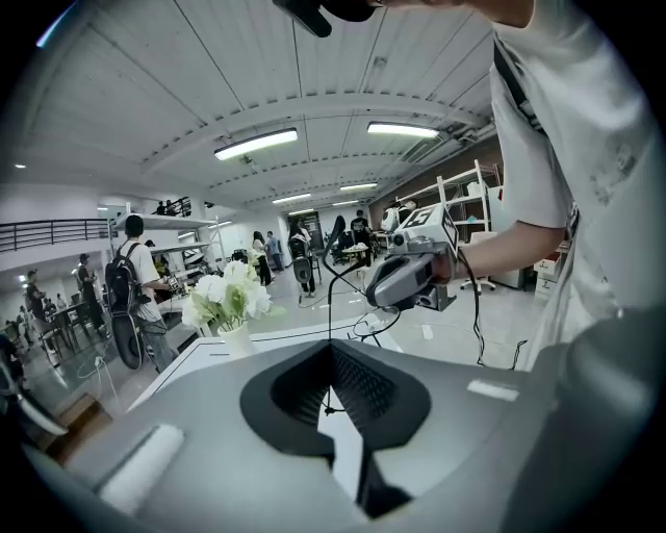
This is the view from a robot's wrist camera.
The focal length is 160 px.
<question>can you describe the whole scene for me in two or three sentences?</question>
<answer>it's a wide fisheye view of a big, bright indoor workspace with a white ceiling and long lights, and several people standing around in the background. a person in a white top is close by on the right, with an arm reaching toward a grey handheld device, and there are white flowers in a vase on a table near the middle. shelves stand on both sides of the room, and a grey surface with a dark, textured opening fills the bottom of the view.</answer>
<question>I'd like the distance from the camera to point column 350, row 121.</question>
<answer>2.06 meters</answer>
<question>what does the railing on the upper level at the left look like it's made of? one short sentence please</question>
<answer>it looks like it's made of dark metal.</answer>
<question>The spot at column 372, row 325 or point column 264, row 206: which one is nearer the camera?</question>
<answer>the spot at column 372, row 325</answer>
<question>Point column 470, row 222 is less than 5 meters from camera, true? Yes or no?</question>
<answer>yes</answer>
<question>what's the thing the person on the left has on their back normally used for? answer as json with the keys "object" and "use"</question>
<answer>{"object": "backpack", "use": "carrying belongings on your back"}</answer>
